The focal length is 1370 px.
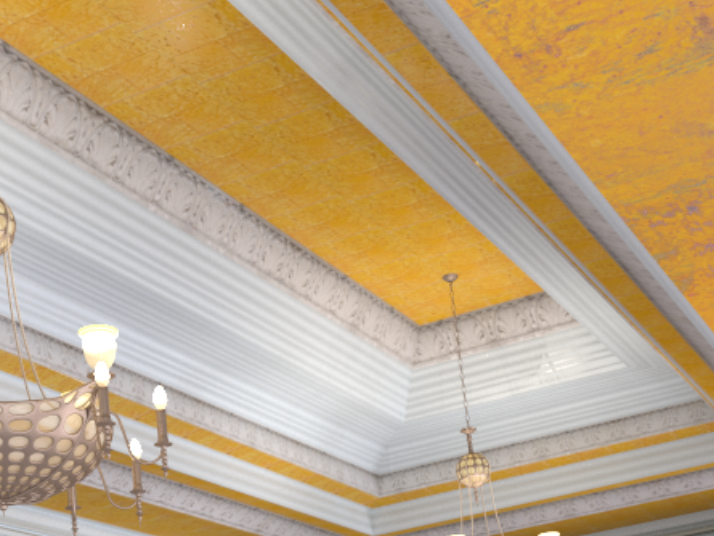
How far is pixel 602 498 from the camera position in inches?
362

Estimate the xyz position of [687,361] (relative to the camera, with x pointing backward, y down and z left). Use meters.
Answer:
(-6.86, 0.45, -1.64)

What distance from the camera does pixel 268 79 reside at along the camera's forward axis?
6.24 metres

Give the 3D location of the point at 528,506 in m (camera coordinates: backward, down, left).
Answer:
(-9.35, 1.59, -1.17)

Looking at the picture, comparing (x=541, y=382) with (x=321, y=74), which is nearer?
(x=321, y=74)

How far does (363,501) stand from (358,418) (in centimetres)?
87

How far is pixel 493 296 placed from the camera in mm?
8638

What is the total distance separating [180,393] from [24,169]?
1957 mm

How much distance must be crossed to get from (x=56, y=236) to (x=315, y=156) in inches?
51.2

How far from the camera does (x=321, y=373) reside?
8.24m

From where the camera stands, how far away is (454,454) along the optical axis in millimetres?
9411

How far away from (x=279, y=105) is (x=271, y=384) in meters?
2.21

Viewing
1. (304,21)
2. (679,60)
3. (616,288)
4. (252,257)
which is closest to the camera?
(679,60)

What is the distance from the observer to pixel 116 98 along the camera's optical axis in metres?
6.27

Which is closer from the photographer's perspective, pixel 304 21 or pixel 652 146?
pixel 652 146

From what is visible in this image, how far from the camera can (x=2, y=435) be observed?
13.2 ft

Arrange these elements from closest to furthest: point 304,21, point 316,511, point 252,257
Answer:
point 304,21 → point 252,257 → point 316,511

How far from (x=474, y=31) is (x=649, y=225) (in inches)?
42.8

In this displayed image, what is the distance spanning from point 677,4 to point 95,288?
4374 millimetres

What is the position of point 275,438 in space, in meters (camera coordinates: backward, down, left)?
(-8.48, 1.02, 0.51)

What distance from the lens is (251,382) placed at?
8.09m

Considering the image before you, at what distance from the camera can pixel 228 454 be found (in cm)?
818
